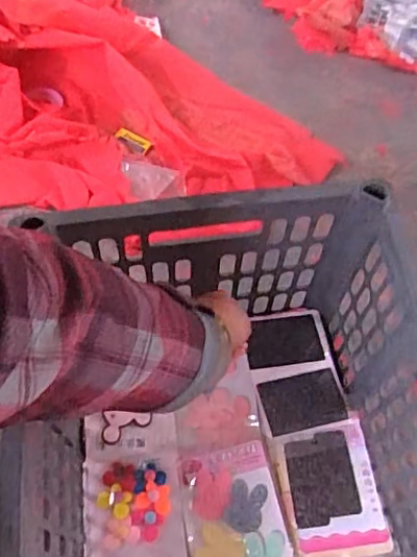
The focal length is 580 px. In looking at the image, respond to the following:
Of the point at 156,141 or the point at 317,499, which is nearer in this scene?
the point at 317,499

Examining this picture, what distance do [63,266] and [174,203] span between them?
0.594 feet

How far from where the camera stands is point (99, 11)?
0.91 meters

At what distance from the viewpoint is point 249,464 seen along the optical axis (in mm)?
613

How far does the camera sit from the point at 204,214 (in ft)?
1.69

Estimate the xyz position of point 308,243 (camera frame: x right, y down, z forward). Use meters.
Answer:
(0.102, -0.036, 0.588)

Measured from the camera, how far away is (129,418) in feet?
2.08

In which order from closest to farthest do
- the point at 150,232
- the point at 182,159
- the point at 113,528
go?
the point at 150,232
the point at 113,528
the point at 182,159

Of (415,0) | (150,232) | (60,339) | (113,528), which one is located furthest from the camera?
(415,0)

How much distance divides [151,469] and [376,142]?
2.005 ft

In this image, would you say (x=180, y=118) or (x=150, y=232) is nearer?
(x=150, y=232)

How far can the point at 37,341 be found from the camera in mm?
309

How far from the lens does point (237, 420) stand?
2.087ft

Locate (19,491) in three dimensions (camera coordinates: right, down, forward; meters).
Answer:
(-0.126, 0.142, 0.396)

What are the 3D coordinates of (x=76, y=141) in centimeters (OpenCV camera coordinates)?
(-19.4, -20.2, 84.4)

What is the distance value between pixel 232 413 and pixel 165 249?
20.7cm

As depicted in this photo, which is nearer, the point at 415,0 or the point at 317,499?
the point at 317,499

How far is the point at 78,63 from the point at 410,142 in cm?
54.0

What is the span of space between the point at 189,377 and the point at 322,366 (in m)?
0.24

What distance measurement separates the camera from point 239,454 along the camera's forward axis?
2.030ft

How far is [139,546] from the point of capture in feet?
1.88

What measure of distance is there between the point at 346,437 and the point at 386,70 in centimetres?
64.6

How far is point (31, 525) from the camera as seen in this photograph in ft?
1.33
